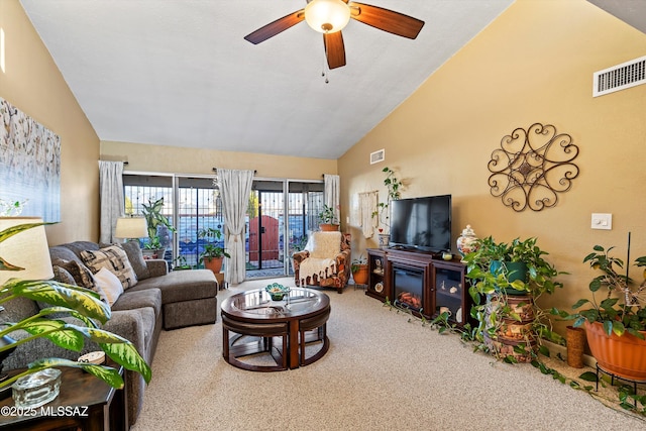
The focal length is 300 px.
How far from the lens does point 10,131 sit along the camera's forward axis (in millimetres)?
2264

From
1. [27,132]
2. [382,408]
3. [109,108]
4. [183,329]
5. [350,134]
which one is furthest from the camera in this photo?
[350,134]

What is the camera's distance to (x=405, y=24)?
2.04 meters

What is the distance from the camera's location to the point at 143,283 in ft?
11.2

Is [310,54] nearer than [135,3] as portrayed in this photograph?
No

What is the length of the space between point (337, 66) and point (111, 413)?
282 centimetres

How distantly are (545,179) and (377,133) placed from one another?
2.82 m

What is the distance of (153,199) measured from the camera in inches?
205

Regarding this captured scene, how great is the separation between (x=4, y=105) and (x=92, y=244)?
174 centimetres

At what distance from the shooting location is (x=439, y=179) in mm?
3951

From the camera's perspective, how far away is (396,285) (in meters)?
4.16

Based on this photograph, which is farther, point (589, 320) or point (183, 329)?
point (183, 329)

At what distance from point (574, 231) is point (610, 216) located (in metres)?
0.28

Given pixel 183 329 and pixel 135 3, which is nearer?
pixel 135 3

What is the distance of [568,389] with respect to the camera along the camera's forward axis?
217 cm

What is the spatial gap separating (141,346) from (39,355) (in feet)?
1.59

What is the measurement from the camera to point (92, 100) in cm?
379

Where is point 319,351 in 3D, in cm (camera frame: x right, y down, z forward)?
(-3, 123, 268)

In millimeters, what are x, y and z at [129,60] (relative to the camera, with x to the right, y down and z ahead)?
(-2077, -1671, 3186)

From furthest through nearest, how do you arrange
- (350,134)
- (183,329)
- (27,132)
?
(350,134), (183,329), (27,132)

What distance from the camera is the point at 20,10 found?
2471mm

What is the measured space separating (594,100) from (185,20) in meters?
3.68

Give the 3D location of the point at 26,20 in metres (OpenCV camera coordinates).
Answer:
(-2.57, -1.69, 2.57)
